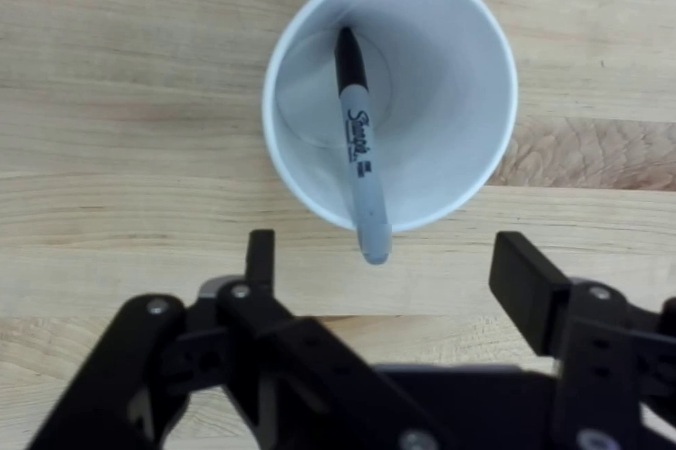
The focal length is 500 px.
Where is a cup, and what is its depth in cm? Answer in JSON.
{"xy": [449, 101], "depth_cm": 21.0}
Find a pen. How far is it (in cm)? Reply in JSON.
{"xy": [362, 146], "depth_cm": 19.0}
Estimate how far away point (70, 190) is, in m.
0.27
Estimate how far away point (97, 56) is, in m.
0.25
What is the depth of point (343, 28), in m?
0.24
